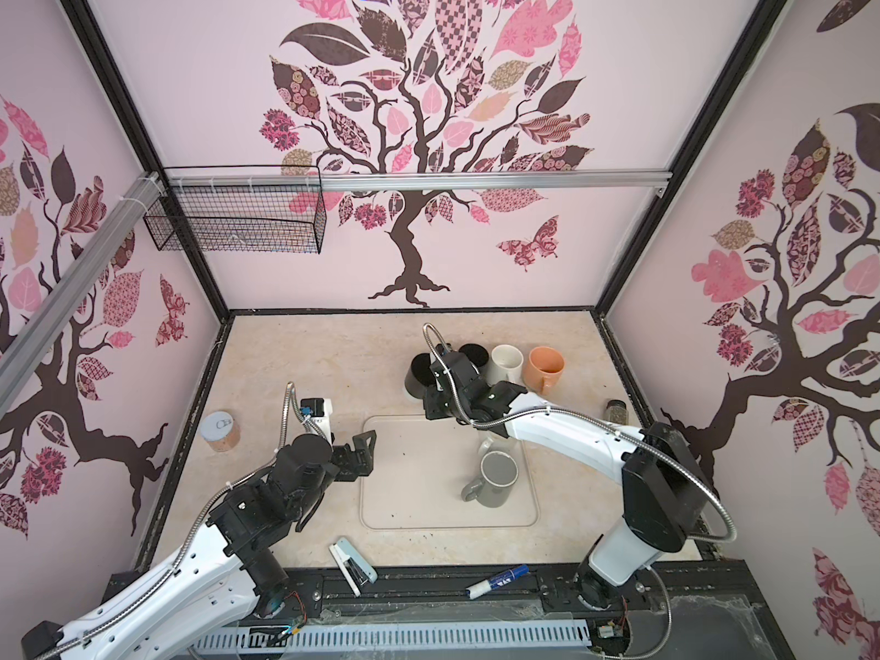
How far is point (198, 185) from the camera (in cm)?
94.4
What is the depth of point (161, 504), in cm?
91.8
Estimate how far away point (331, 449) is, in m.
0.56
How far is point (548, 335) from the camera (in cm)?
117.7
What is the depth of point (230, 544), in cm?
48.7
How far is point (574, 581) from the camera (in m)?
0.76
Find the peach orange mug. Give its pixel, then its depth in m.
(543, 373), 0.986 m
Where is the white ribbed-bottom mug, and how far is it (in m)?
(506, 363), 1.077 m
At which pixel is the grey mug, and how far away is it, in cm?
(499, 471), 79.3 cm
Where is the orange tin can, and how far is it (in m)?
(220, 429), 0.919 m
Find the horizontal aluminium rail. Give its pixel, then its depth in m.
(451, 180), 0.954 m
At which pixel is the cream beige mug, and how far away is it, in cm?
(498, 451), 81.9 cm
